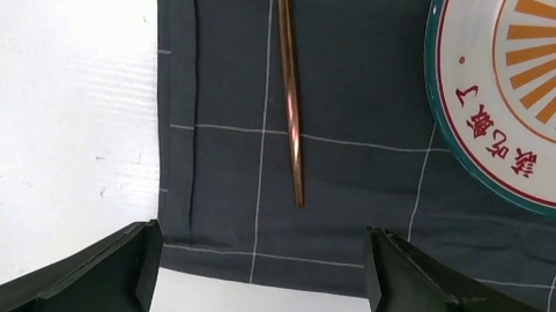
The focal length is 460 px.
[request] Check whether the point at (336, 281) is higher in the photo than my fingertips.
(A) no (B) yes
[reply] A
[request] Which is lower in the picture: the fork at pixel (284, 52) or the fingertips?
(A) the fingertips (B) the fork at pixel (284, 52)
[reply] A
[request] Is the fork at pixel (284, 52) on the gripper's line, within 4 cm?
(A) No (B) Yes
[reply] B
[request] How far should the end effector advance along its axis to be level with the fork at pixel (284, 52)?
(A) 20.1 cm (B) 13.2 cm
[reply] B
